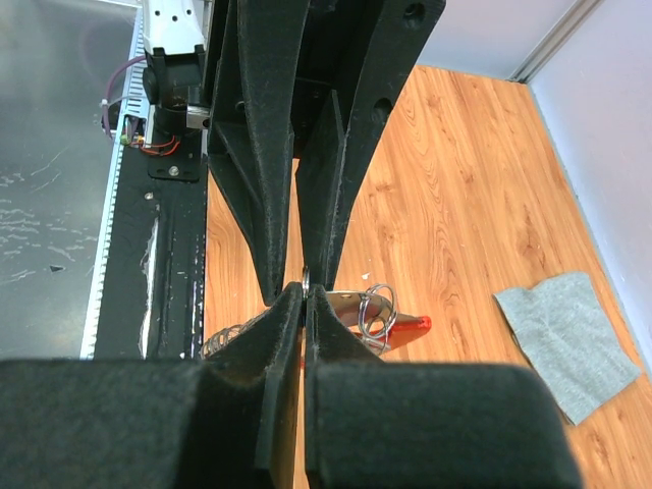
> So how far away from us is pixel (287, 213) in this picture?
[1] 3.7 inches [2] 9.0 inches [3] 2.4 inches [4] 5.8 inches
[4]
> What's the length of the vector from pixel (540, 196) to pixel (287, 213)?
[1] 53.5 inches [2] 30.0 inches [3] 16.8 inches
[2]
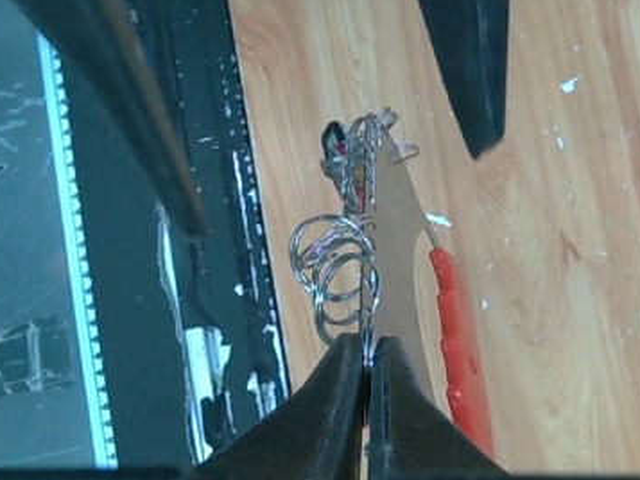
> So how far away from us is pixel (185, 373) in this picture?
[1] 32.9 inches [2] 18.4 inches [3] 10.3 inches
[2]
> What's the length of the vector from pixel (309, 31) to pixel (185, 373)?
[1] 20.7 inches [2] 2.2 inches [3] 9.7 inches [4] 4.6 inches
[3]
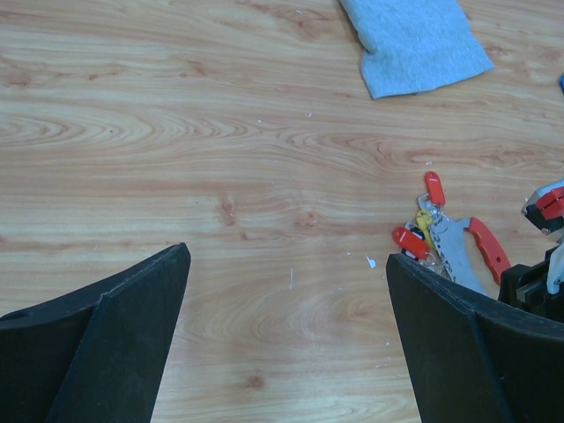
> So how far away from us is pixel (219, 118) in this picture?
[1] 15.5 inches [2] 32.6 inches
[1]
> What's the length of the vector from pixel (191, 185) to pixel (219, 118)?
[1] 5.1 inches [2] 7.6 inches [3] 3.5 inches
[3]
